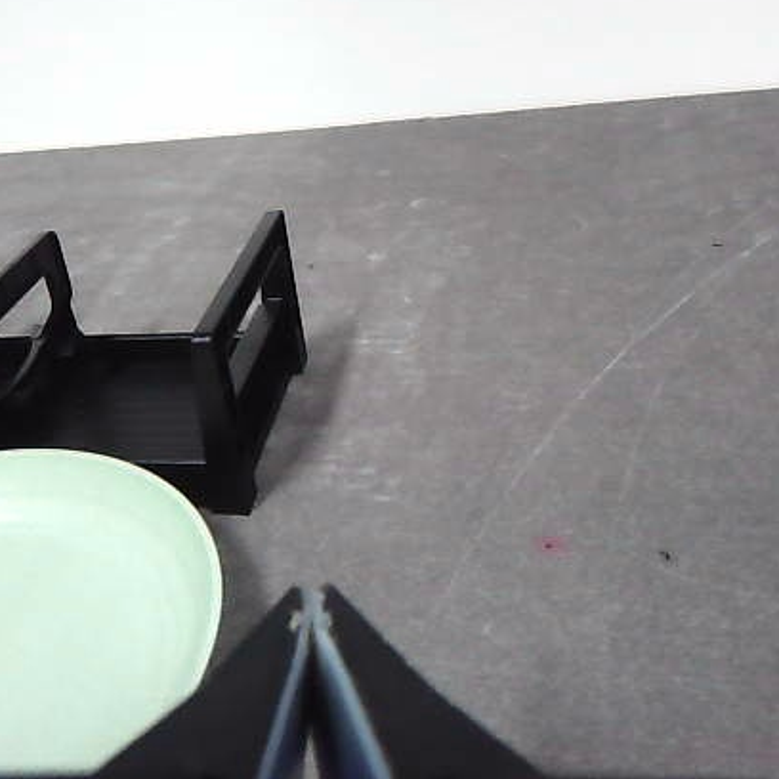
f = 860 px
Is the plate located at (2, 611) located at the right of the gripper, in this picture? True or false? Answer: false
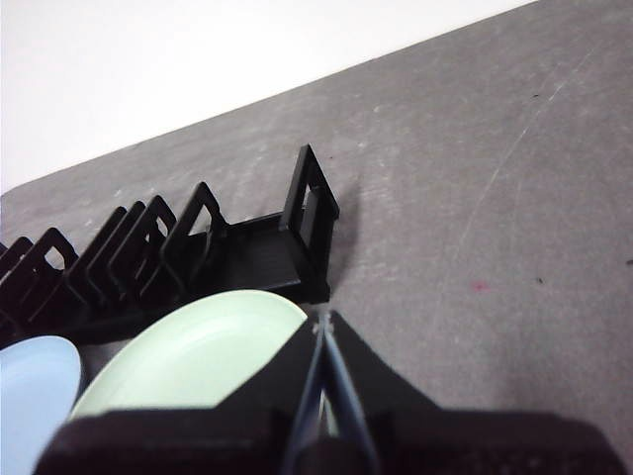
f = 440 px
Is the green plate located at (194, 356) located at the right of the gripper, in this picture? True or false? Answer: false
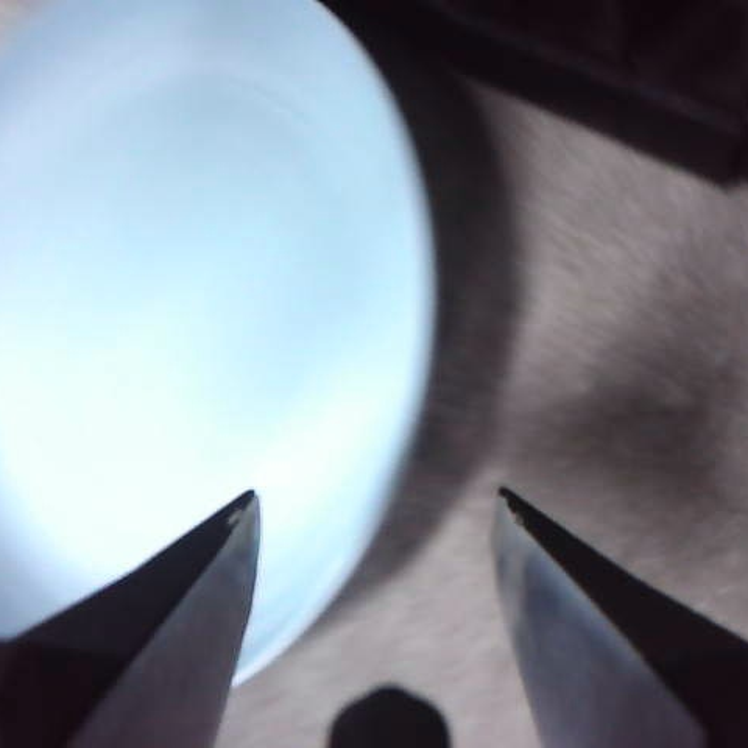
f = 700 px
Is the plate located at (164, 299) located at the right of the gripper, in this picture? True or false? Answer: false
